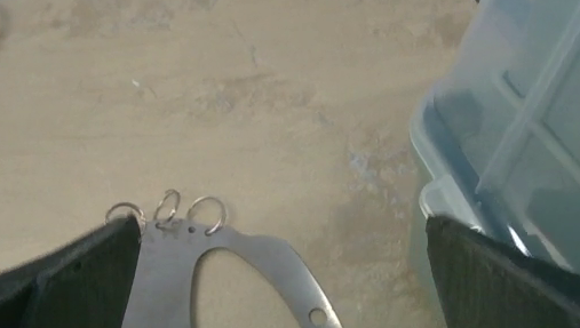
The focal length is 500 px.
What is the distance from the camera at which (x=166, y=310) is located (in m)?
0.257

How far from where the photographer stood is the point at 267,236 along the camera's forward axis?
284 millimetres

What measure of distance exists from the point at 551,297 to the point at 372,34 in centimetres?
33.0

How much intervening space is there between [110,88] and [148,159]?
7.6cm

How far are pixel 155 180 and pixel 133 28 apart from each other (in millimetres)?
156

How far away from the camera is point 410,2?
16.27 inches

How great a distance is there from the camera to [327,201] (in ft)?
0.974

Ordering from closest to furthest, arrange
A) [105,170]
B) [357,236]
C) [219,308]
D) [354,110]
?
[219,308], [357,236], [105,170], [354,110]

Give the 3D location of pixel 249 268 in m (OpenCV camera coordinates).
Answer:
(-0.022, 0.056, 0.272)

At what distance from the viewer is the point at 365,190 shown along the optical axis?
0.988 feet

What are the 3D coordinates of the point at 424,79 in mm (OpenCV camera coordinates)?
(98, -62, 357)

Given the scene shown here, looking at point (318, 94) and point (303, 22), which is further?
point (303, 22)

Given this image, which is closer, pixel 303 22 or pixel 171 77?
pixel 171 77

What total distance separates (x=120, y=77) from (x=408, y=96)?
0.689ft

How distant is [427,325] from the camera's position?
0.253m

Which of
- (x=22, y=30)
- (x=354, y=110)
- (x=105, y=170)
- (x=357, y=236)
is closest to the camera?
(x=357, y=236)

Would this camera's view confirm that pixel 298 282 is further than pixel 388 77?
No

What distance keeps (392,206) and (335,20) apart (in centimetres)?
18.0

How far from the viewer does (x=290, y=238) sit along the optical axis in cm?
28.2

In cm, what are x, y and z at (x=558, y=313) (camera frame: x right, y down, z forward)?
(4.2, 2.3, 7.9)

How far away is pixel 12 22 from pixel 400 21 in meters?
0.322

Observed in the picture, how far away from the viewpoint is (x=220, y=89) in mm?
354

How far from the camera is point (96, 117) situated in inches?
13.33
